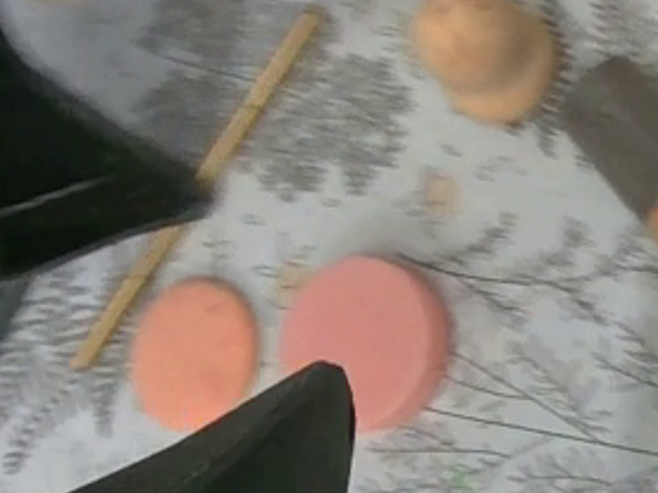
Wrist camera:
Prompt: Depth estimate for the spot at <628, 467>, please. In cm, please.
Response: 29.0

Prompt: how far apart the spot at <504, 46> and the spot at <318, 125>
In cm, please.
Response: 9.7

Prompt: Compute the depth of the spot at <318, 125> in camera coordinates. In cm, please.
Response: 37.6

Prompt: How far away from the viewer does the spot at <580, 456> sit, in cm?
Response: 29.9

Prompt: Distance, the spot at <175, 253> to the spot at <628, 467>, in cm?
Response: 18.8

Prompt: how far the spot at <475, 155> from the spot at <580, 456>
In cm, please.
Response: 10.4

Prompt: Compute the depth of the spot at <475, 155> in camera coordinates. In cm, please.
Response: 33.9

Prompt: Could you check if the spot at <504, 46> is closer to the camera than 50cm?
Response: Yes.

